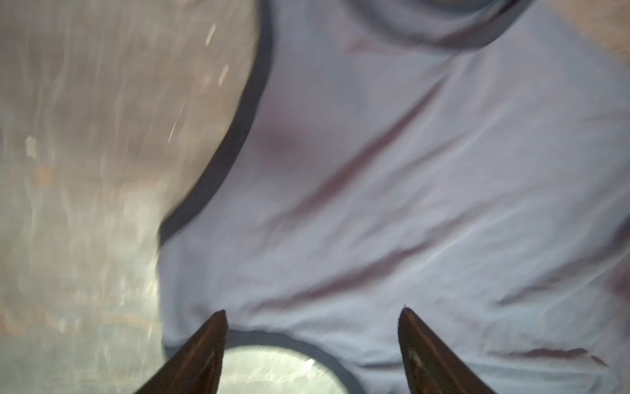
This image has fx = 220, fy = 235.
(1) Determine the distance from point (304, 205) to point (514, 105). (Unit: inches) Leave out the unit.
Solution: 10.4
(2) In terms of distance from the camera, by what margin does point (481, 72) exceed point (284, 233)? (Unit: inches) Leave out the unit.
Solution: 1.6
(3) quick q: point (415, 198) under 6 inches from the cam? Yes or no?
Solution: No.
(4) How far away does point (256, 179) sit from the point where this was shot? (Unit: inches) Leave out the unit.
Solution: 7.4
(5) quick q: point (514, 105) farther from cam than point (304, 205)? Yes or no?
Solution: Yes.
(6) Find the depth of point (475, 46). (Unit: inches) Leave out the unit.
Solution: 9.2
